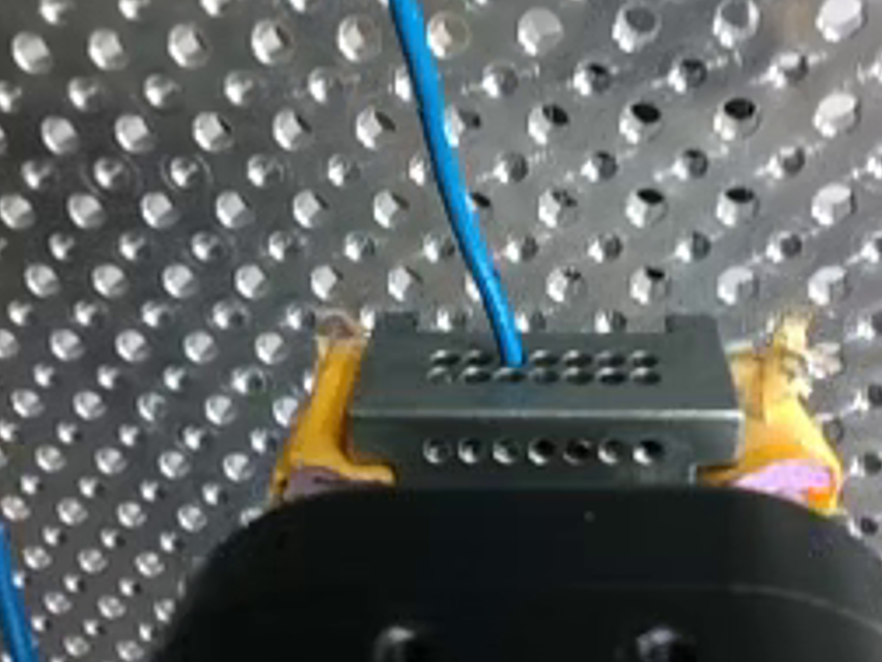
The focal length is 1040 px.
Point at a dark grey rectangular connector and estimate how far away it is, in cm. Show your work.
Location: (617, 411)
Endpoints: (355, 401), (736, 401)
Apparent span = 736 - 355 = 381 px
Physical span ≈ 4.3 cm
Depth = focal length * physical span / apparent span = 1040 * 4.3 / 381 = 11.7 cm
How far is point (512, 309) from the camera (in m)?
0.254
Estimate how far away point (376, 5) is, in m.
0.223
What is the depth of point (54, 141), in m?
0.257
